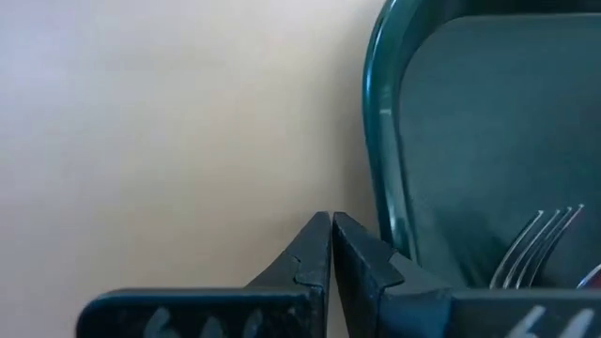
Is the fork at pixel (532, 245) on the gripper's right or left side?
Looks like right.
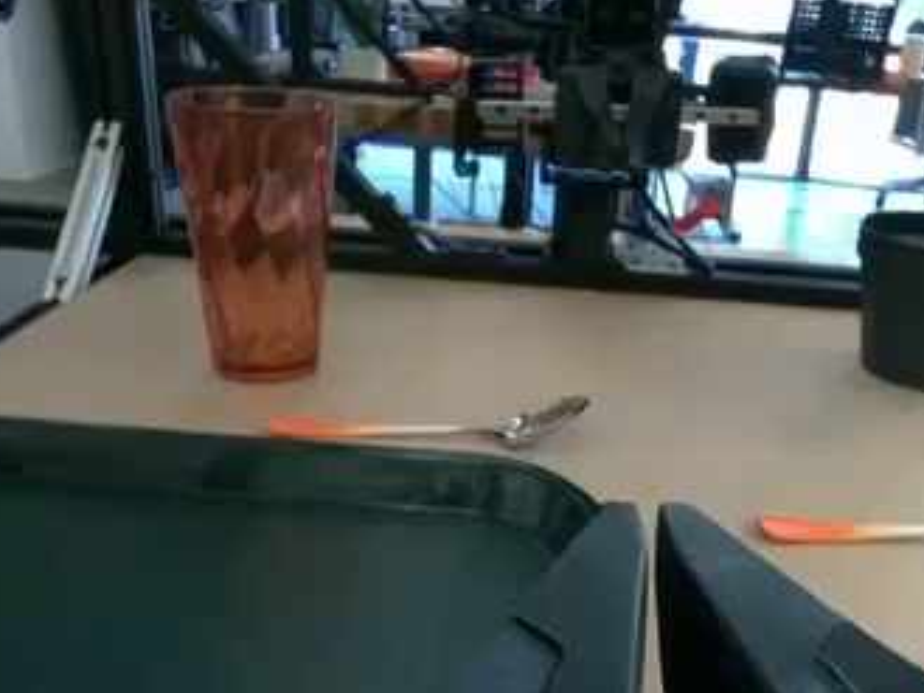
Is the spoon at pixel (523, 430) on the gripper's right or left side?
Looks like left.
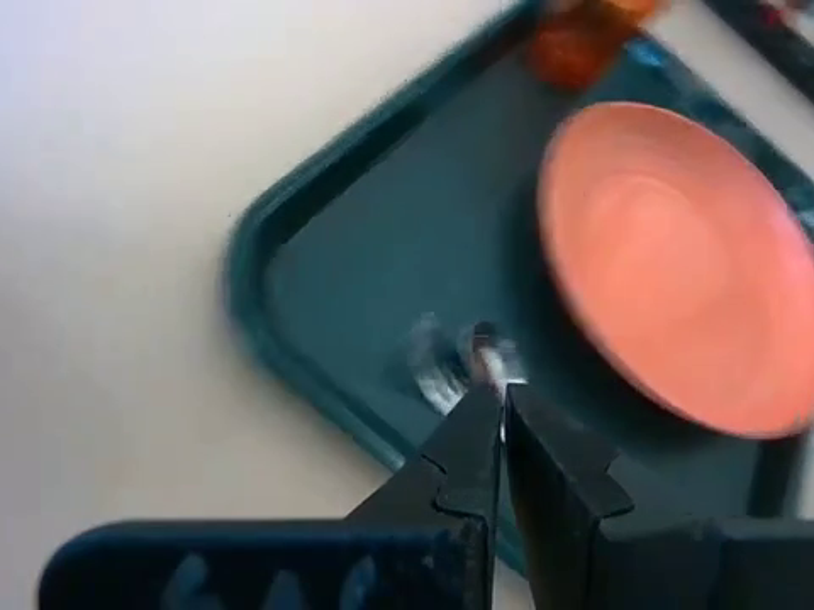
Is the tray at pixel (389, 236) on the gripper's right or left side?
Looks like left.
